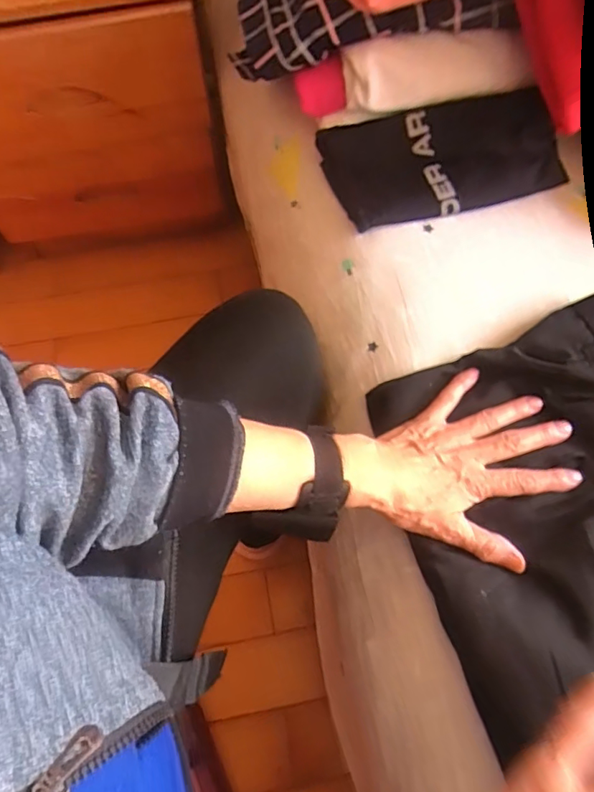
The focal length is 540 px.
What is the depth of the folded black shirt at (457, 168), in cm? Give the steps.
Edge pixels: (330, 185), (556, 135)
Real span ≈ 23.4 cm
Span in pixels = √((556 − 330)² + (185 − 135)²) = 231 px
Distance from the camera = focal length × real span / span in pixels = 540 × 23.4 / 231 = 54.7 cm
